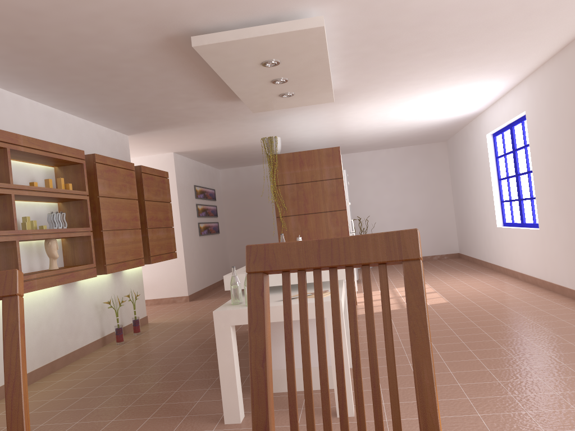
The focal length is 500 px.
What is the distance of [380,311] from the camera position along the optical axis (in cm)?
567

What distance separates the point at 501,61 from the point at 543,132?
1.05 m

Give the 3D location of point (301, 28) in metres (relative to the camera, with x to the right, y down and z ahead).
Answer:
(0.09, -1.23, 3.27)

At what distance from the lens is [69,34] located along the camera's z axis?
329 cm

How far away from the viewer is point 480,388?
9.73 feet

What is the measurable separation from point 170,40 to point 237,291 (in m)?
1.88

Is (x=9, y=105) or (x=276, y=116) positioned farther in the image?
(x=276, y=116)

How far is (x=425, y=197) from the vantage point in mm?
10707

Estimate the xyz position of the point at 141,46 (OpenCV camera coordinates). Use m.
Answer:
(-1.06, -1.23, 3.62)

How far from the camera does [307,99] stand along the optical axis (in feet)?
16.9

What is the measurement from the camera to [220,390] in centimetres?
344

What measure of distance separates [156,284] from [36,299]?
13.1 feet

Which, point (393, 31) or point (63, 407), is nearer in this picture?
point (63, 407)

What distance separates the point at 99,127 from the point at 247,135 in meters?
2.32

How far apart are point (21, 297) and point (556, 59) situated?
539 cm

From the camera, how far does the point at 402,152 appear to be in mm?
10774

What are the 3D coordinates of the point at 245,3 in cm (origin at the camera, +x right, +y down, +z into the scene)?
(-26, -133, 311)

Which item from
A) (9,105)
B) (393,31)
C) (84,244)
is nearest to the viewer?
(393,31)

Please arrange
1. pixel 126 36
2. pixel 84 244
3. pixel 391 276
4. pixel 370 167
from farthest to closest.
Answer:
1. pixel 370 167
2. pixel 391 276
3. pixel 84 244
4. pixel 126 36

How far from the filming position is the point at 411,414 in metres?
2.69

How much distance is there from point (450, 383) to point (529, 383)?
0.45 meters

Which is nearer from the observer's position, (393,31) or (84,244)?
(393,31)

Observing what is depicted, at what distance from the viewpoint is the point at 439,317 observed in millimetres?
4985
